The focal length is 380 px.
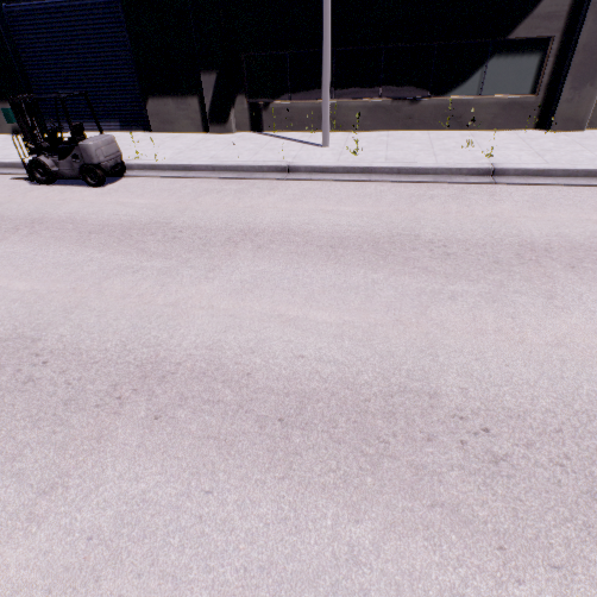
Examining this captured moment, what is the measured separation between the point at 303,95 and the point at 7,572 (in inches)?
532

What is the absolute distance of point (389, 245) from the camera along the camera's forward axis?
676cm

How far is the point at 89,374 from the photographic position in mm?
4422

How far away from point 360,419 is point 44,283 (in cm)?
553

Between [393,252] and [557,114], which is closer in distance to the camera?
[393,252]

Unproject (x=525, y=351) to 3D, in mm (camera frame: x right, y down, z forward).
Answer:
(2613, 609, 4531)

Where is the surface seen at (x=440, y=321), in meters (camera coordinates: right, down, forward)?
(1.83, 0.30, 5.02)

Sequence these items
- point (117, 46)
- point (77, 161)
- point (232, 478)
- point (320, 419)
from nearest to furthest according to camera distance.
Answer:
point (232, 478) < point (320, 419) < point (77, 161) < point (117, 46)

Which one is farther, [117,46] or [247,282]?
[117,46]

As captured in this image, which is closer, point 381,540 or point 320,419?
point 381,540

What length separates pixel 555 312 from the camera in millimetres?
5102

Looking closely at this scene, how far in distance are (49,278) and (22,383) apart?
8.27ft

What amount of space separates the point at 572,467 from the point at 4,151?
17317mm

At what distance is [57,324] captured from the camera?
523cm

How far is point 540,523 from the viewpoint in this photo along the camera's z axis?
3019 millimetres

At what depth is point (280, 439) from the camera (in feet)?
12.0

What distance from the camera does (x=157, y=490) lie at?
328cm

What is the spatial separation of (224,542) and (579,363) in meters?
4.11

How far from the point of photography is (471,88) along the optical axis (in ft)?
38.5

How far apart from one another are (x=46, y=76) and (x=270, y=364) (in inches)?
644

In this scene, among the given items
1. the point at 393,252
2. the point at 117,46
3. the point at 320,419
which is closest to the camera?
the point at 320,419

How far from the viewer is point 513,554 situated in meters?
2.85

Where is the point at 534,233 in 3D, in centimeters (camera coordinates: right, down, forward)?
(418, -116, 692)
